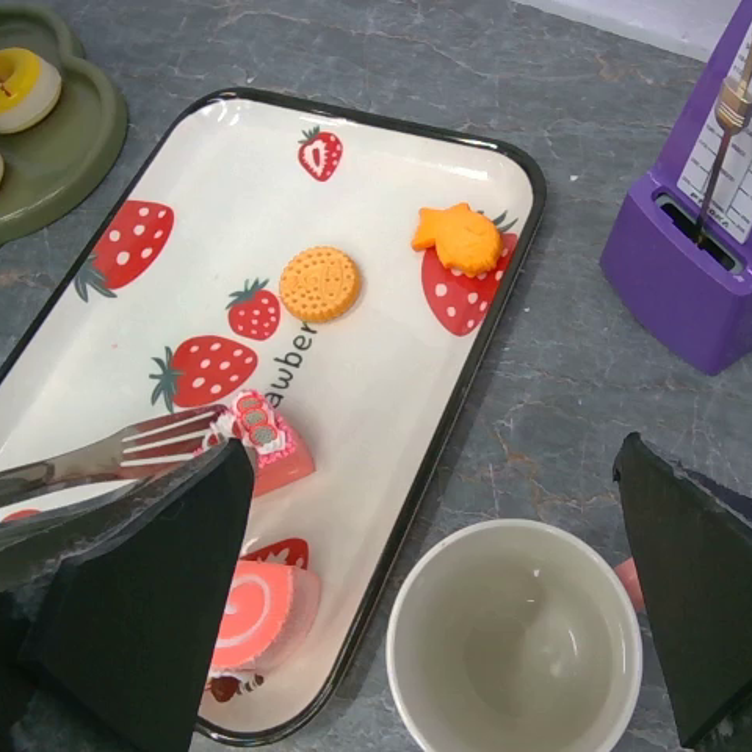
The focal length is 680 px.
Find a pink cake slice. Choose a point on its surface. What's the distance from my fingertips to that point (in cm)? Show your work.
Where the fingertips would meet: pixel (432, 454), depth ≈ 15.0 cm
Pink cake slice: pixel (274, 588), depth ≈ 29.8 cm
Forward = object depth - fingertip depth = 29.8 - 15.0 = 14.8 cm
Right of the fingertips ≈ -7.1 cm
Down from the fingertips ≈ 7.6 cm
Distance = √(forward² + right² + down²) = √(14.8² + (-7.1)² + 7.6²) = 18.1 cm
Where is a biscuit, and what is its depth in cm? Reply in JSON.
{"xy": [320, 274], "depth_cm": 39.7}
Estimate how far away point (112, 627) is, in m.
0.087
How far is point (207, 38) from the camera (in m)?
0.521
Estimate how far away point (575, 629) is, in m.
0.268
